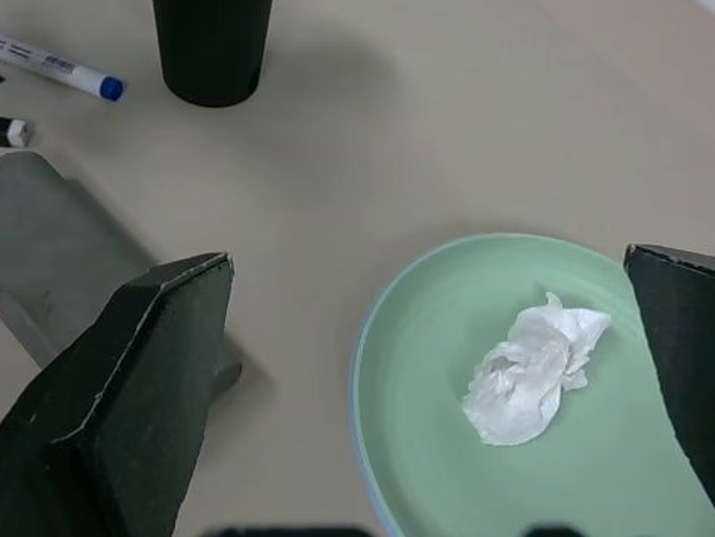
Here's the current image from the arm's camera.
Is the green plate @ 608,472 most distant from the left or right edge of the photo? left
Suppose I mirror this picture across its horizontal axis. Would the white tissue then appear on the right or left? right
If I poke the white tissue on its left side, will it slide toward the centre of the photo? no
